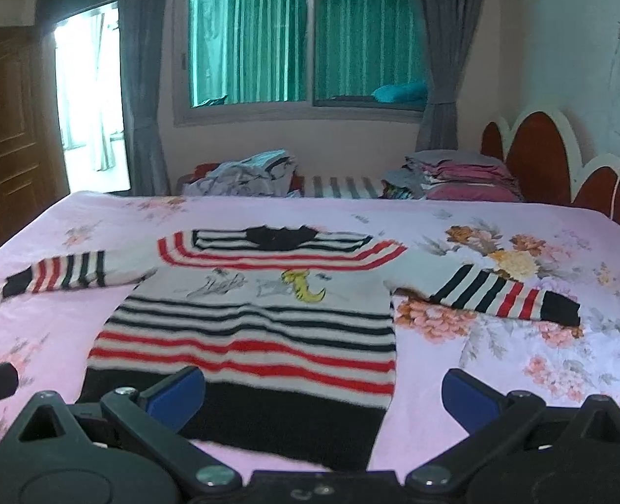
### What distance is there between the surface at column 501, row 287 and the surface at column 244, row 264?
A: 47.9 centimeters B: 104.2 centimeters C: 22.0 centimeters
A

### Could you estimate how far the surface at column 501, row 287 is from the camera?
A: 59.5 centimeters B: 118.1 centimeters C: 83.8 centimeters D: 42.2 centimeters
A

### Relative to the camera, is the surface at column 244, row 264 nearer than the surface at column 57, row 380?
A: Yes B: No
B

### Distance from the surface at column 283, row 255 to the surface at column 57, row 380?
A: 46.5 centimeters B: 184.6 centimeters C: 92.6 centimeters D: 23.3 centimeters
A

### Work out whether the surface at column 205, row 503 or the surface at column 219, row 51 is the more distant one.
A: the surface at column 219, row 51 B: the surface at column 205, row 503
A

